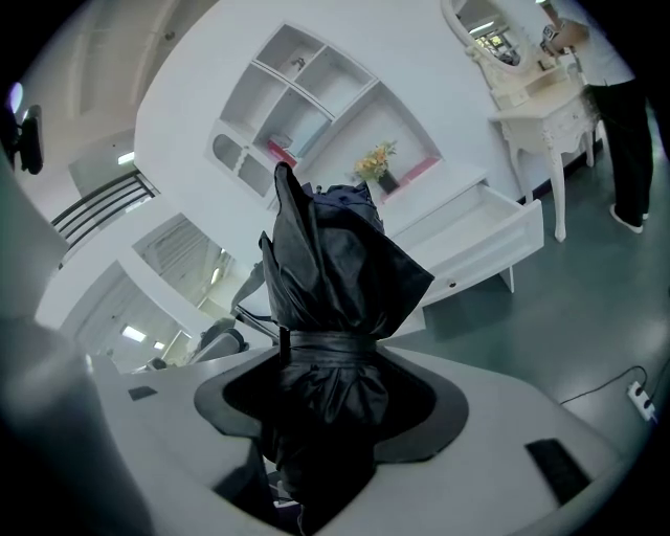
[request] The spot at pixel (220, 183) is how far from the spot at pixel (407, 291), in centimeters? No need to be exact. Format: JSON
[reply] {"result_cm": 174}
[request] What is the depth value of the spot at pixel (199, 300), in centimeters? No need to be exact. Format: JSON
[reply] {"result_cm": 434}
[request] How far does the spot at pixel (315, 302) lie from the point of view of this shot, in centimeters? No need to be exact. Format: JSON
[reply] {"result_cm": 8}
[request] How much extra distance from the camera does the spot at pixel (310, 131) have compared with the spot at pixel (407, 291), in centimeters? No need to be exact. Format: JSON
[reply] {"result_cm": 53}
